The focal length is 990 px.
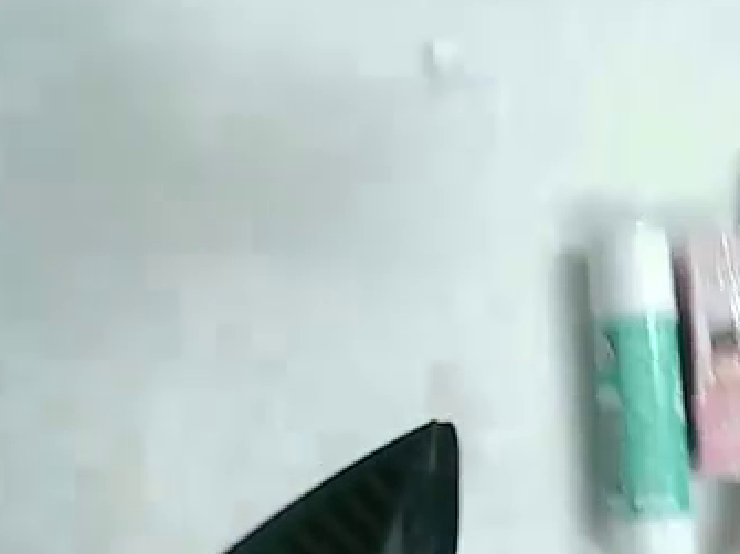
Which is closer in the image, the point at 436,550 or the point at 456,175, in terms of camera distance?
the point at 436,550

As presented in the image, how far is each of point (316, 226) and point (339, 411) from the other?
0.05 metres

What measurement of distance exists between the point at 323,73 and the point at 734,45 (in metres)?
0.11

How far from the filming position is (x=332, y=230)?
0.833ft

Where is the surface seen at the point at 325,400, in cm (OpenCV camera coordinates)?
(-1.1, 3.0, 24.6)

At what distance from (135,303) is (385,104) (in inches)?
3.11

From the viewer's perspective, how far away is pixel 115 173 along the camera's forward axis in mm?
261

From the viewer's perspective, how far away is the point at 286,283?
25.3 centimetres

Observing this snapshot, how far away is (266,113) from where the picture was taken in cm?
26.1

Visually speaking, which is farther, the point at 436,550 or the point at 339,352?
the point at 339,352

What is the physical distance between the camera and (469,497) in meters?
0.24

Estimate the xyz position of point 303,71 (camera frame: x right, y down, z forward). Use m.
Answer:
(-0.016, -0.052, 0.263)

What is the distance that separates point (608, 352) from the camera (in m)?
0.23

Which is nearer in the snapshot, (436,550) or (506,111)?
(436,550)

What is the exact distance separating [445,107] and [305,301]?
0.06 m

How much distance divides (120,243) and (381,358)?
70 millimetres

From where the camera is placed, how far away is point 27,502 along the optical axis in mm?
248

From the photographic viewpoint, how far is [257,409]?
0.812ft

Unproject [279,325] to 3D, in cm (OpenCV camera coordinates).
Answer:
(-2.2, 1.2, 25.1)

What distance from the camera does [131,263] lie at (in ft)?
0.84

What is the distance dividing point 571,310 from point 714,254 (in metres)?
0.04
